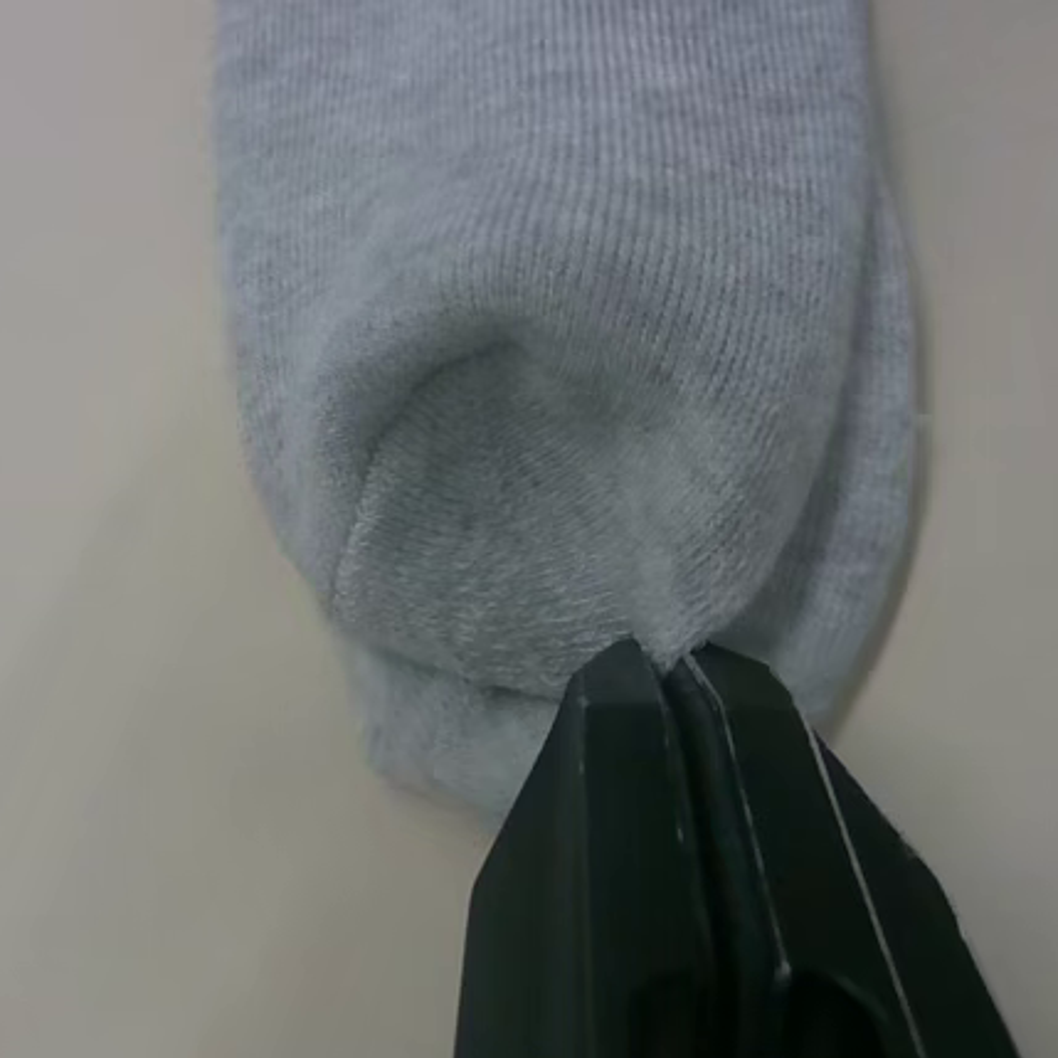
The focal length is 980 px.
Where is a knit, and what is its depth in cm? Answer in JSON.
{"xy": [570, 326], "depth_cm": 8.9}
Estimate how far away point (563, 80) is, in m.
0.092
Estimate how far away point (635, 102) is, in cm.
8.8
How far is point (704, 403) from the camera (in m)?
0.088
